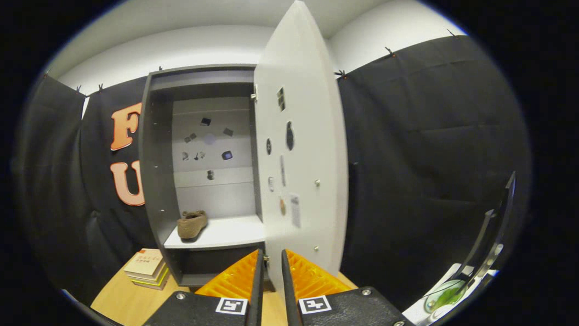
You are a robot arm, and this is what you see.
Of the grey shoe cabinet near (158,180) and the point at (249,200), the camera is closer to the grey shoe cabinet near (158,180).
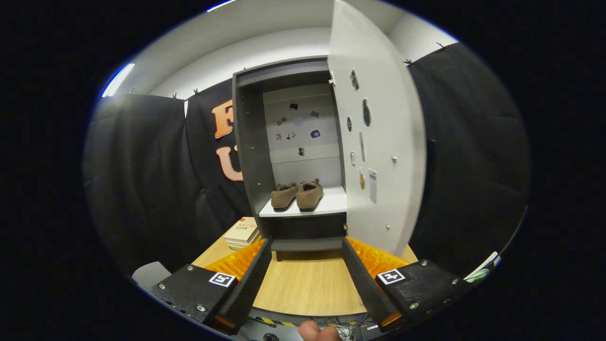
Of the shoe cabinet near (251,156) and the point at (291,111), the camera is closer to the shoe cabinet near (251,156).
